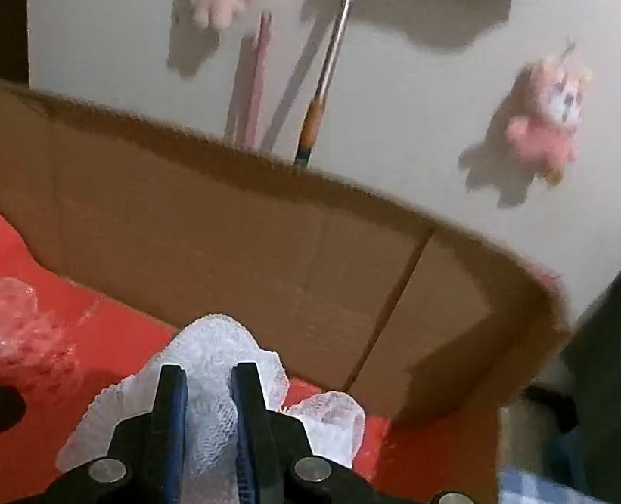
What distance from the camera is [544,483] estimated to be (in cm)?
27.5

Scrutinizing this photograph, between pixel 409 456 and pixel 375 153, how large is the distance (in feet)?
2.993

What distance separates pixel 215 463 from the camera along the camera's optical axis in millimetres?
106

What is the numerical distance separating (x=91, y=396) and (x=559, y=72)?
38.74 inches

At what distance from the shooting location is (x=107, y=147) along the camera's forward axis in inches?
8.93

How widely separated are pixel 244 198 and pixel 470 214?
98.3cm

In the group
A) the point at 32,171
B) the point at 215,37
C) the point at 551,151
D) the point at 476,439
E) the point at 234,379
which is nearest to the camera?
the point at 234,379

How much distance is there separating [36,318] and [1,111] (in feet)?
0.553

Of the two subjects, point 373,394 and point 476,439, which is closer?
point 476,439

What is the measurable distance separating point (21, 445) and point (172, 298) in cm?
12.7

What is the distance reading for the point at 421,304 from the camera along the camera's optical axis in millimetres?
230

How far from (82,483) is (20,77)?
1534 millimetres

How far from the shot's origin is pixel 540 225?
3.474ft

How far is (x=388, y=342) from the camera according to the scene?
24.8cm

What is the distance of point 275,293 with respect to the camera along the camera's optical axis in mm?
252

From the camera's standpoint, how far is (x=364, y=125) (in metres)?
1.066

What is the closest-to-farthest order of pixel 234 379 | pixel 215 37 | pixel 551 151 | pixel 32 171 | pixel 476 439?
pixel 234 379 → pixel 476 439 → pixel 32 171 → pixel 551 151 → pixel 215 37

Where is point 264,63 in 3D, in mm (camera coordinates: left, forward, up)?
(91, 1006, 432)

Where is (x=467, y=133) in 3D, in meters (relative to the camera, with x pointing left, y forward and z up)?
(-0.366, 1.003, 0.264)

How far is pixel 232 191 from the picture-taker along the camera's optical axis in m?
0.224

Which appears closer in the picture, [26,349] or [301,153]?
[26,349]

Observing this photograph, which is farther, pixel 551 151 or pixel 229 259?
pixel 551 151

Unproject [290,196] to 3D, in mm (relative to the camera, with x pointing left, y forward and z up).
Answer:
(9, 218, 26)
